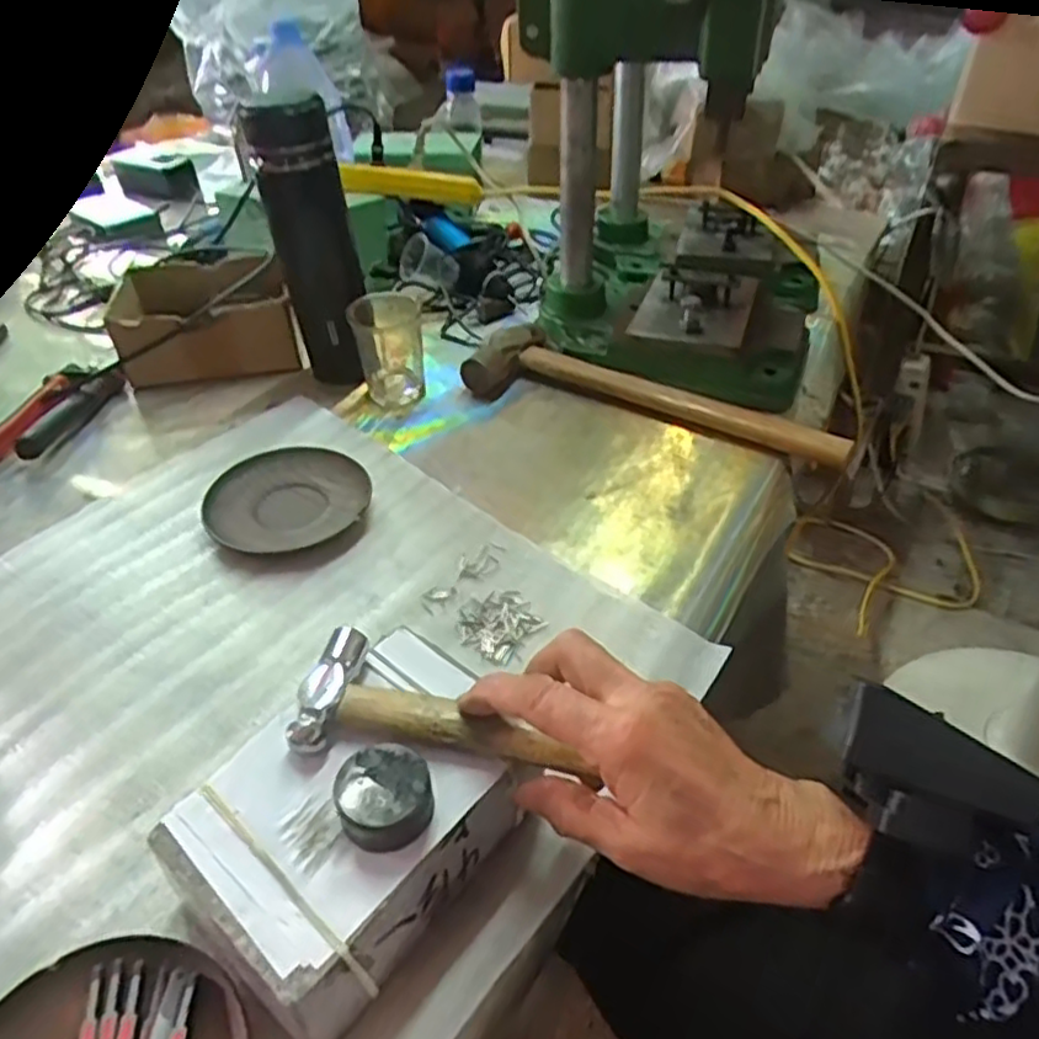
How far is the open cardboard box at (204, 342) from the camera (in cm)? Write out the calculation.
Edge pixels: (107, 331), (292, 310)
Real span ≈ 17.4 cm
Span in the image = √((292 − 107)² + (331 − 310)²) = 186 px
Focal length ≈ 780 px
Distance from the camera = focal length × real span / span in the image = 780 × 17.4 / 186 = 73.0 cm
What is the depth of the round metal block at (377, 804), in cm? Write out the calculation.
Edge pixels: (383, 743), (383, 853)
Real span ≈ 4.4 cm
Span in the image = 853 − 743 = 110 px
Distance from the camera = focal length × real span / span in the image = 780 × 4.4 / 110 = 31.2 cm
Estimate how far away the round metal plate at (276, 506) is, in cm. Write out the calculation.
Edge pixels: (202, 522), (371, 479)
Real span ≈ 12.5 cm
Span in the image = √((371 − 202)² + (522 − 479)²) = 174 px
Distance from the camera = focal length × real span / span in the image = 780 × 12.5 / 174 = 56.0 cm
